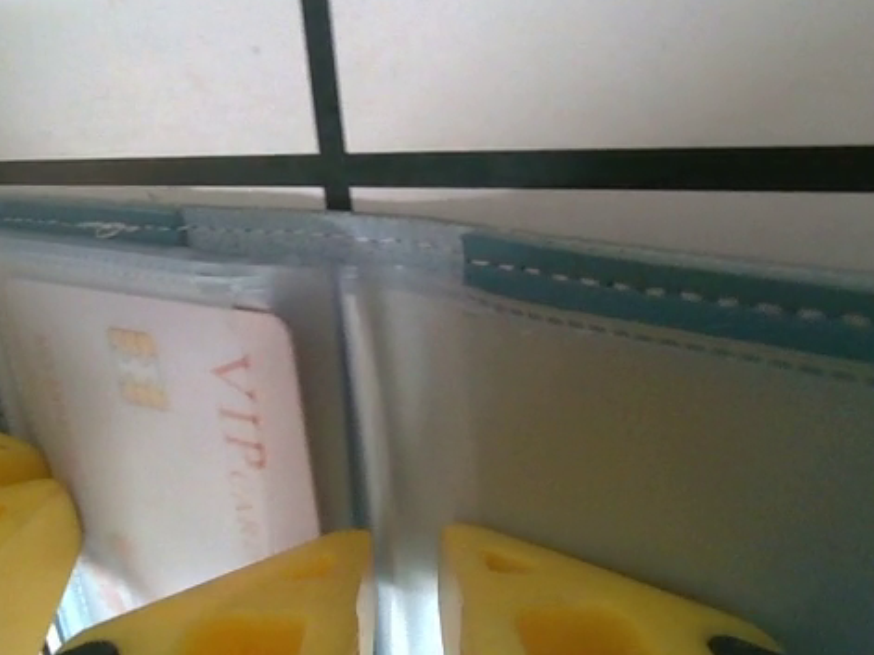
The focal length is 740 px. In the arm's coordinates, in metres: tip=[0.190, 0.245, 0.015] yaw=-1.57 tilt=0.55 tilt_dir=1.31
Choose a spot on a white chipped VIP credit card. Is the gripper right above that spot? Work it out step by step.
White chipped VIP credit card: pixel (160, 407)
Going straight down, the gripper lands at: (411, 563)
Offset right in the picture ≈ -0.034 m
Offset up in the picture ≈ 0.018 m
Picture right, in the arm's axes = (cos(yaw), sin(yaw)) = (cos(-1.57), sin(-1.57)) = (0.001, -1.000)
Picture up, in the arm's axes = (-sin(yaw), cos(yaw)) = (1.000, 0.001)
Move = offset right × picture right + offset up × picture up = -0.034 × (0.001, -1.000) + 0.018 × (1.000, 0.001) = (0.018, 0.034) m
New position = tip + move = (0.190, 0.245) + (0.018, 0.034) = (0.208, 0.279) m
Length of the move = √(0.018² + 0.034²) = 0.038 m
Lined up (within 0.02 m)? 0.038 ≥ 0.02, so no
